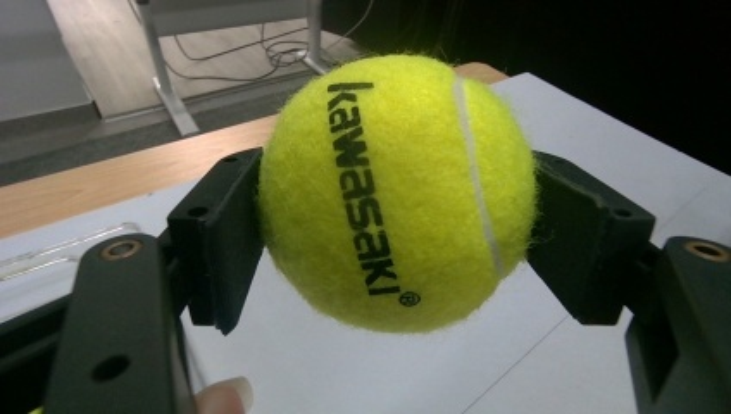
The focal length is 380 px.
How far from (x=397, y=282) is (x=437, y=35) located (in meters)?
1.743

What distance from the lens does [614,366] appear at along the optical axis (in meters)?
0.271

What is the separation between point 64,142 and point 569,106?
1680 millimetres

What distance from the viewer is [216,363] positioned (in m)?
0.237

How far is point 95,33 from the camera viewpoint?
2.086 metres

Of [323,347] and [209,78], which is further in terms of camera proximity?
[209,78]

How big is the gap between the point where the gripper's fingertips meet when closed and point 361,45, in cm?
239.9

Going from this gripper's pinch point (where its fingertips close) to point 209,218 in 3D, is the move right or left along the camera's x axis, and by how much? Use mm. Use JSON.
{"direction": "left", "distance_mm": 36}

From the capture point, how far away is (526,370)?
0.857ft

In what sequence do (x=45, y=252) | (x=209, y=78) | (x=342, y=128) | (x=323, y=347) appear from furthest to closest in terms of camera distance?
(x=209, y=78) → (x=323, y=347) → (x=45, y=252) → (x=342, y=128)

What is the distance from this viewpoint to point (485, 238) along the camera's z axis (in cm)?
7.8

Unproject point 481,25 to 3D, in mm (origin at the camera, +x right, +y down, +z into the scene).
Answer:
(447, -699, 1428)

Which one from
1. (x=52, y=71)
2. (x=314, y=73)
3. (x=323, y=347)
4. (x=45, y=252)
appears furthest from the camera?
(x=314, y=73)

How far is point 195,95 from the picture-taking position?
1751 millimetres

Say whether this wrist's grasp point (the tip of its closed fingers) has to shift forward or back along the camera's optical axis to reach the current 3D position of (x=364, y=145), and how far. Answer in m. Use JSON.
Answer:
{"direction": "back", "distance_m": 0.033}

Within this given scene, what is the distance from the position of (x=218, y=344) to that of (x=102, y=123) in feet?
5.456

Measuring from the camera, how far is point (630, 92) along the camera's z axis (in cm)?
102.8

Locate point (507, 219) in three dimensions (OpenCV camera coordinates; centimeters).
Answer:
(3.0, 0.3, 8.0)

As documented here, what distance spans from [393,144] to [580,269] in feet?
0.166

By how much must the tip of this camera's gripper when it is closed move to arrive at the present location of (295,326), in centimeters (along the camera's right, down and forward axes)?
(-5.4, 8.8, 15.4)

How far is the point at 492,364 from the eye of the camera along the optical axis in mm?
261

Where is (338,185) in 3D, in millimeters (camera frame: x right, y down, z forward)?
(-5, -4, 76)

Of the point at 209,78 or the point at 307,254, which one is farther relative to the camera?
the point at 209,78

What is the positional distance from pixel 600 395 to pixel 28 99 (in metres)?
1.909

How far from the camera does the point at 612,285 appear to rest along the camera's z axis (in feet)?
0.263

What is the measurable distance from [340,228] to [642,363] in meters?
0.063

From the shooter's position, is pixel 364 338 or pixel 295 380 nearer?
pixel 295 380
